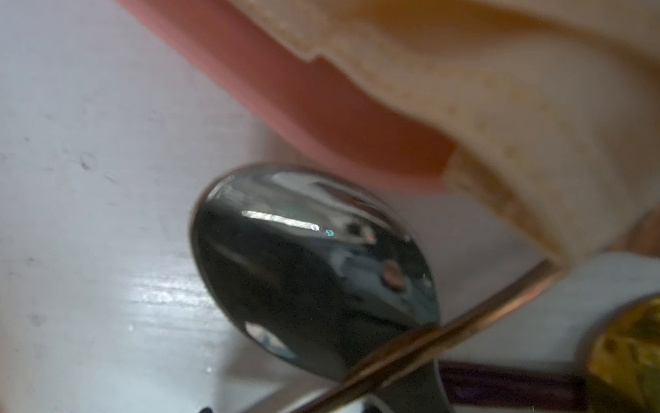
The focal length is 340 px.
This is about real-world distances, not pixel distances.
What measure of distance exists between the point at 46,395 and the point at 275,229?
0.298 feet

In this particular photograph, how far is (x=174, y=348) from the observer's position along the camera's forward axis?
8.5cm

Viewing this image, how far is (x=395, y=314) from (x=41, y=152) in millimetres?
86

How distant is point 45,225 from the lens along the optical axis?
2.91 inches

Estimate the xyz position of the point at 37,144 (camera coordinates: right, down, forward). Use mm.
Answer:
(-64, -13, 68)

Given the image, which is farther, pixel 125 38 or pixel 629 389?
pixel 629 389

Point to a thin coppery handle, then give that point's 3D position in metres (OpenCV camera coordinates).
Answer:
[456, 329], at (0.028, 0.026, 0.082)

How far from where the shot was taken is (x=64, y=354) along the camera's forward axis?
0.282 feet

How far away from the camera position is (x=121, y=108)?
0.066 m

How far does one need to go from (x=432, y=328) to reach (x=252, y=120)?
0.059 metres

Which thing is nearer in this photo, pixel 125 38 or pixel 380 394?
pixel 125 38

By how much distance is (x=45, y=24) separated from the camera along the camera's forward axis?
0.061 m

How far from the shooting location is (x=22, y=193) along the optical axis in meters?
0.071

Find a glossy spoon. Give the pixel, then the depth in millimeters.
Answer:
(303, 265), 76 millimeters

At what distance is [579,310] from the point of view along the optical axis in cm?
8.2

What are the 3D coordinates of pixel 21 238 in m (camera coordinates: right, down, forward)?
(-0.077, 0.007, 0.075)

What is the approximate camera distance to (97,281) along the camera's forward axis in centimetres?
7.9
